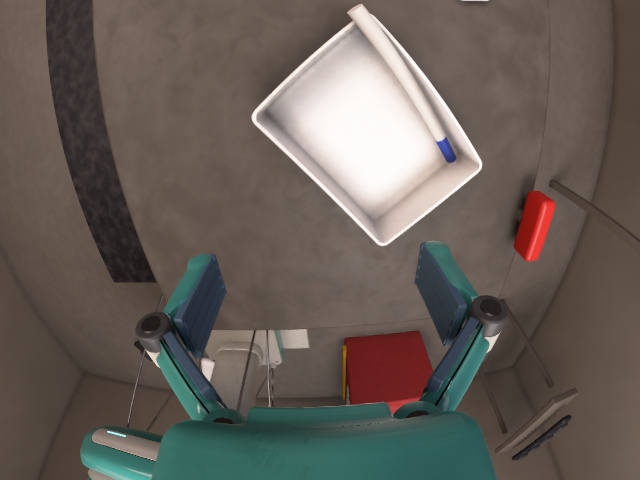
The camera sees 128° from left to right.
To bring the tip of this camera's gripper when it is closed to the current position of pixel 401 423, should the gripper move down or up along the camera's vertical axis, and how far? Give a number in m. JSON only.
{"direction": "down", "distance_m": 0.024}

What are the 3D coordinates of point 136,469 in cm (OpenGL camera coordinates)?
(-29.8, -37.3, -28.9)

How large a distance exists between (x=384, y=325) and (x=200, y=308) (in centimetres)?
122.2

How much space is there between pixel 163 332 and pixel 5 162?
5.371 feet

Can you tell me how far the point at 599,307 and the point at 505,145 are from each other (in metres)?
1.261

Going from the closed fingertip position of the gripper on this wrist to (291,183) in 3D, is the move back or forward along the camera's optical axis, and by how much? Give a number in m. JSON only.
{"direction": "forward", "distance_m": 0.209}

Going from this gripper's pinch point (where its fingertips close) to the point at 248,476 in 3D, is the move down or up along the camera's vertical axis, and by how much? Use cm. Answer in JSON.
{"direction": "down", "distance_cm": 2.9}

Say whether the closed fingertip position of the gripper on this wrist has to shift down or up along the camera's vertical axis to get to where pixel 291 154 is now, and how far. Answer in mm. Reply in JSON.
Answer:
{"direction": "up", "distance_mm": 95}

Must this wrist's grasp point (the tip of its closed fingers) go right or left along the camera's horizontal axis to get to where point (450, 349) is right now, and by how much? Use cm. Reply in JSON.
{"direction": "right", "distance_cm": 4.0}

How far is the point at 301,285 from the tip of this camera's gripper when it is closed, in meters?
0.299

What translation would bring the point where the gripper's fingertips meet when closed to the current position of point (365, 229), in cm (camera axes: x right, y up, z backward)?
(5.0, 2.5, -17.0)

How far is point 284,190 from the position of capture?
1.146 ft

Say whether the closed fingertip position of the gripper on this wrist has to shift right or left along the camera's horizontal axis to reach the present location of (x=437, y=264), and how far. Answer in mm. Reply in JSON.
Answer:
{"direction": "right", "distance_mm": 50}

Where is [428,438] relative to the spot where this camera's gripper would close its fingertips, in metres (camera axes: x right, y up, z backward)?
(0.021, -0.024, 0.093)

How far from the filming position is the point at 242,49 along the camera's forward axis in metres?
0.259

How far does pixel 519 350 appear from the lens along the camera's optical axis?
1453 millimetres

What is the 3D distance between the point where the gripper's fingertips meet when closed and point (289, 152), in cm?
16.1

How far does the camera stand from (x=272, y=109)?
11.52 inches

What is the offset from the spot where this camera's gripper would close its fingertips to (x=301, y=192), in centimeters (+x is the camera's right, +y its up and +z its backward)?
(-2.2, 7.2, -21.5)

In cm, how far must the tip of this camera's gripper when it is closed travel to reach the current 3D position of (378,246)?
27.2
